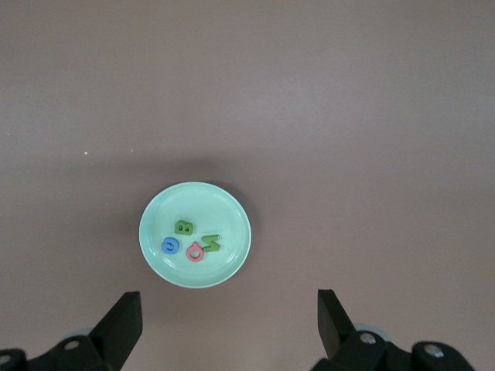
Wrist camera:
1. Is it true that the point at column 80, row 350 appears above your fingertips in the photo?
No.
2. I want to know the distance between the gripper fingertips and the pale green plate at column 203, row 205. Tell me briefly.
That's about 38.6 centimeters.
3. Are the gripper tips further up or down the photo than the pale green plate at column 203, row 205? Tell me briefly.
The gripper tips are further down in the photo.
